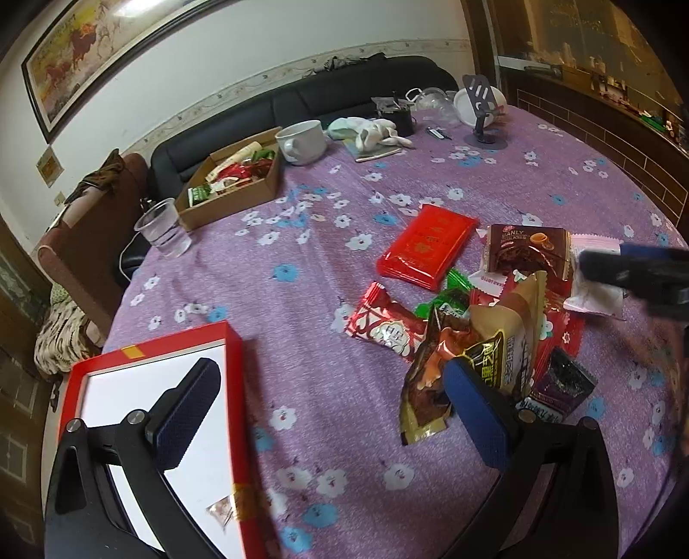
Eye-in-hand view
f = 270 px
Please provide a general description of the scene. The photo shows an indoor room with a table covered by a floral cloth, on which a pile of packaged snacks, a shallow tray, a cardboard box and a mug are placed. A dark sofa stands behind the table, and a framed picture hangs on the wall. Dark gripper fingers are visible in the foreground.
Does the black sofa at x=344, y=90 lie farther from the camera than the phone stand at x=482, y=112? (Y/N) Y
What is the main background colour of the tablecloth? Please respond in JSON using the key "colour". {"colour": "purple"}
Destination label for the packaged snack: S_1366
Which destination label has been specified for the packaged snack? S_1366
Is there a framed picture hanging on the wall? Yes, a framed picture is hanging on the wall.
